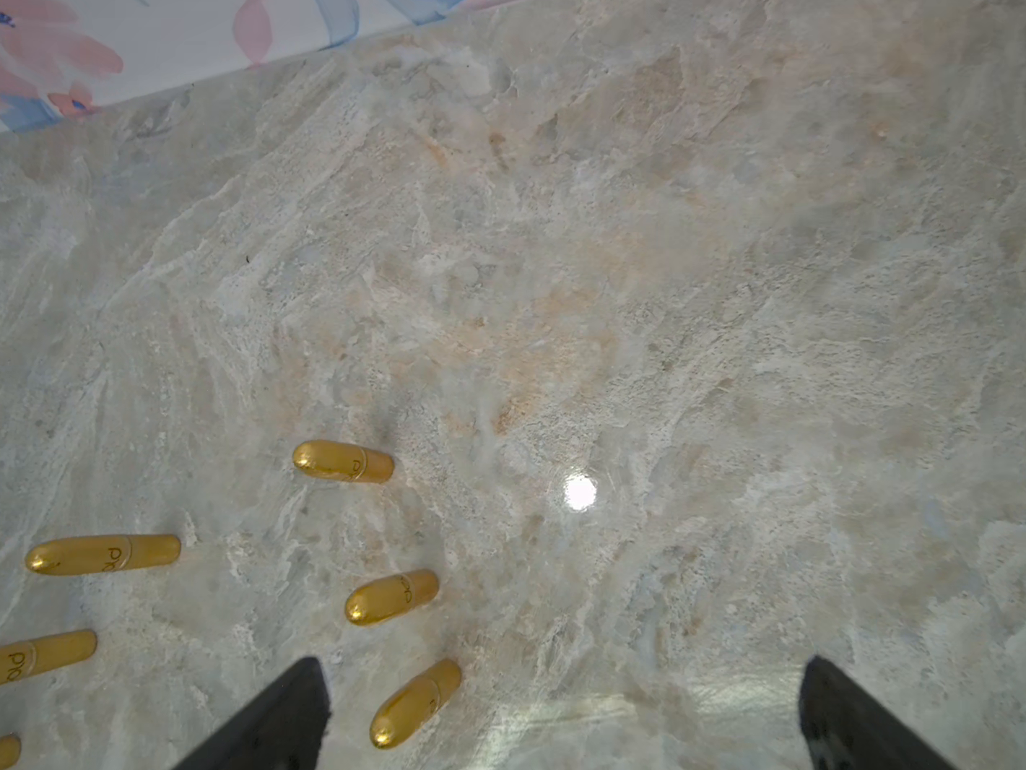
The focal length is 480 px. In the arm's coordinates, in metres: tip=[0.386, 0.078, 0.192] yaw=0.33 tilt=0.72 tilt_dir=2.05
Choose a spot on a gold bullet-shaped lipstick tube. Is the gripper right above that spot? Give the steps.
Gold bullet-shaped lipstick tube: pixel (1, 665)
Going straight down, the gripper lands at: (616, 587)
Offset right in the picture ≈ -0.332 m
Offset up in the picture ≈ -0.040 m
Picture right, in the arm's axes = (cos(yaw), sin(yaw)) = (cos(0.33), sin(0.33)) = (0.946, 0.324)
Picture up, in the arm's axes = (-sin(yaw), cos(yaw)) = (-0.324, 0.946)
Move = offset right * picture right + offset up * picture up = -0.332 * (0.946, 0.324) + (-0.040) * (-0.324, 0.946) = (-0.301, -0.145) m
New position = tip + move = (0.386, 0.078) + (-0.301, -0.145) = (0.085, -0.067) m
Distance to move = sqrt((-0.301)^2 + (-0.145)^2) = 0.334 m
Lined up (within 0.02 m)? 0.334 >= 0.02, so no
